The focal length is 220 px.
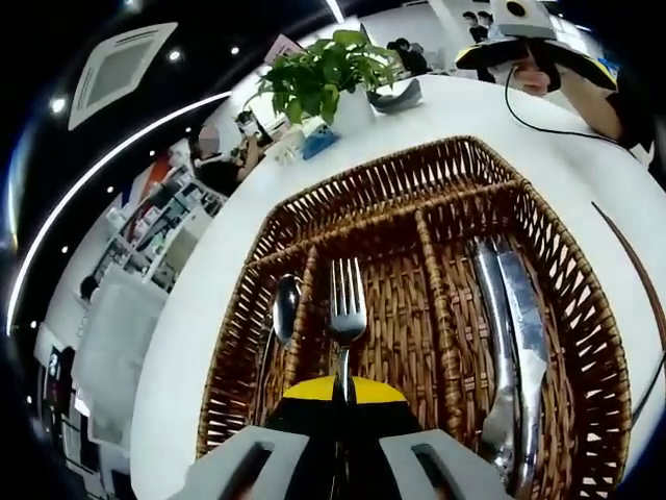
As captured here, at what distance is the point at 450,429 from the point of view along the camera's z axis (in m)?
0.060

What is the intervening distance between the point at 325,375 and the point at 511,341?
121mm

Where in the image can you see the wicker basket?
(583, 344)

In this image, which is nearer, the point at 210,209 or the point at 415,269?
the point at 415,269

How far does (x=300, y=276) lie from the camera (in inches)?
7.55

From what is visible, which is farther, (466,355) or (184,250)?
(184,250)

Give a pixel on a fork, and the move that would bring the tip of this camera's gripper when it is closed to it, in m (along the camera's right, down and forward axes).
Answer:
[346,313], offset (0.003, -0.023, 0.016)

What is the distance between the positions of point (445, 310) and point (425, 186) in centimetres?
16.9

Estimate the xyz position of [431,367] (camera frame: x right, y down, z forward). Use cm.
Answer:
(5.1, 5.7, 11.4)

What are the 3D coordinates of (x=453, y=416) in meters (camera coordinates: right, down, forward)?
(0.041, 0.056, 0.062)

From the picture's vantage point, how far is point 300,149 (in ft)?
1.804

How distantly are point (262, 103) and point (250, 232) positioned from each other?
4.620m

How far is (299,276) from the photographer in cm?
19.1

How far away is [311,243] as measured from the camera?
16.8cm

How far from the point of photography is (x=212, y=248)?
509 millimetres

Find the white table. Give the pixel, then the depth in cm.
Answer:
(198,302), 35.8 cm

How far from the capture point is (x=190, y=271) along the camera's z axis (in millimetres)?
518

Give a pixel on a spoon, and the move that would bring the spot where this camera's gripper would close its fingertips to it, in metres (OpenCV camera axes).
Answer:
(284, 304), offset (-0.045, -0.023, 0.044)

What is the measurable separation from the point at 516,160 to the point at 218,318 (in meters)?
0.454

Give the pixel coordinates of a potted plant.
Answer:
(323, 73)

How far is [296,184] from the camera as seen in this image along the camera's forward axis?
1.457ft

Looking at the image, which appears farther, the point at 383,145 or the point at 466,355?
the point at 383,145
